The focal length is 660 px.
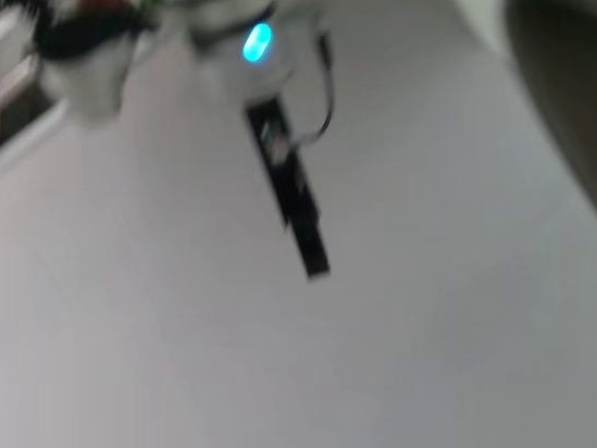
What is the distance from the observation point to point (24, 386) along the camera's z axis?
756mm

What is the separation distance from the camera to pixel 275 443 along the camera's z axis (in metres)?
0.588

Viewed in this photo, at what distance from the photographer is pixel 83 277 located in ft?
2.586

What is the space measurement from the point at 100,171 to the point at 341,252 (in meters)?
0.371

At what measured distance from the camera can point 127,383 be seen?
0.699m

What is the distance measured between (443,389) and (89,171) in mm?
537

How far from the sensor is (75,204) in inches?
33.27

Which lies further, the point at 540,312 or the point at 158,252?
the point at 158,252

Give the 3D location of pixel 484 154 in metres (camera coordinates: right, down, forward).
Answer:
(0.177, -0.066, 0.631)

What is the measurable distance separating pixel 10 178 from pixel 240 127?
0.357m

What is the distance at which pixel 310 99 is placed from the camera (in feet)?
2.407

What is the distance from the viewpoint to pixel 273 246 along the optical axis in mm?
693

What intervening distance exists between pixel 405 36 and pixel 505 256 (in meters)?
0.281

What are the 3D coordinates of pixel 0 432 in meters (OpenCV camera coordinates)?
(-0.329, 0.231, 0.742)

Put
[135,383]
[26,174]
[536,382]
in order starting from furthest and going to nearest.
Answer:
[26,174]
[135,383]
[536,382]

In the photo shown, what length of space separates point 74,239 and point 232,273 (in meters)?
0.239

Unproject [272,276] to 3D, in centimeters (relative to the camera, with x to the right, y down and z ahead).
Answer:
(-2.7, 5.4, 67.7)

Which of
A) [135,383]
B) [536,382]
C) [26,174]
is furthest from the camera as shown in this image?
[26,174]

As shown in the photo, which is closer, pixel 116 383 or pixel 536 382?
pixel 536 382

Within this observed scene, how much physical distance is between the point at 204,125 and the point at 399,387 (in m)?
0.408

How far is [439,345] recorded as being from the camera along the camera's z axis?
570 mm

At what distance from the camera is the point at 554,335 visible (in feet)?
1.756

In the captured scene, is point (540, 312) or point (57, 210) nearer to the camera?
point (540, 312)
